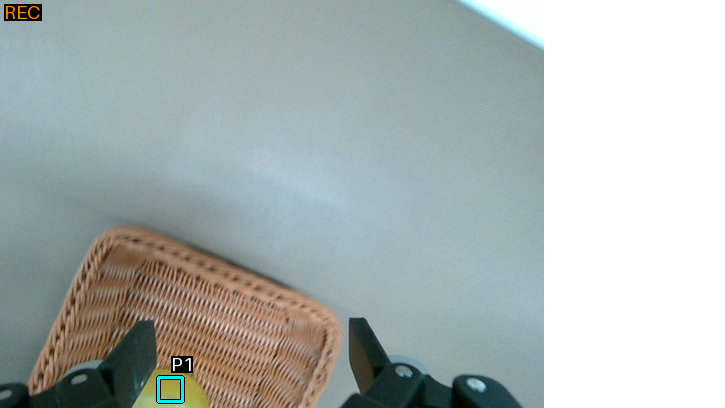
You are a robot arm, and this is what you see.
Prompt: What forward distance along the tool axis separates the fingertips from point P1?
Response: 14.4 centimeters

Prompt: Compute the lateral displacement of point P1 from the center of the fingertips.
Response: left by 9.0 centimeters

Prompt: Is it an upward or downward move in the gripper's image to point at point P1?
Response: down

